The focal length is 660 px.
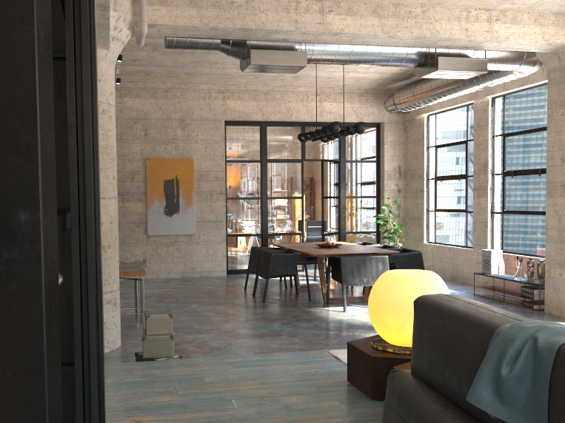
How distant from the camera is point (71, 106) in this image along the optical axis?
1164mm

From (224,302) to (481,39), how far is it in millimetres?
4964

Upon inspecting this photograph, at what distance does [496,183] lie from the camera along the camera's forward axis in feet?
35.8

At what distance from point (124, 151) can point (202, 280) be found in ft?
9.54

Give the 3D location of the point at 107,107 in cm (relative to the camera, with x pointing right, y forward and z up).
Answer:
(-176, 656, 104)

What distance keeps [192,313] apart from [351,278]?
220 cm

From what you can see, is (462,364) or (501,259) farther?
(501,259)

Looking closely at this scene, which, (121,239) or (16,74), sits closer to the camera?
(16,74)

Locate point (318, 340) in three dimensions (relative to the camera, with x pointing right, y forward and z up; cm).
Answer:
(39, 703, -139)

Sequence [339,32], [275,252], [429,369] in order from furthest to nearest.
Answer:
[275,252] > [339,32] > [429,369]

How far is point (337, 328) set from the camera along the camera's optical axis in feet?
25.2

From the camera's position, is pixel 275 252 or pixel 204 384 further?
pixel 275 252

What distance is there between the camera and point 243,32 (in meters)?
7.11

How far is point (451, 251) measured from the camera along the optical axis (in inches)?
479

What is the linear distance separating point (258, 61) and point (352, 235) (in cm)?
715

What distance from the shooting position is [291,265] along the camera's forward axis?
9.73 m

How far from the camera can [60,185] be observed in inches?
83.2

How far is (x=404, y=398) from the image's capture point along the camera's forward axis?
2.44 meters

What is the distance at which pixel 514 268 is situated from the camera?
1033cm

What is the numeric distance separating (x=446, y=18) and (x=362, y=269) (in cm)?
337

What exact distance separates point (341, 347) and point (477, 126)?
605cm

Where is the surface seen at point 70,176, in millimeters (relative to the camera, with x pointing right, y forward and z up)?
(-380, 1166, 63)

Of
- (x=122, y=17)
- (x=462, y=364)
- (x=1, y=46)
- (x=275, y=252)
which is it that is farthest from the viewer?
(x=275, y=252)
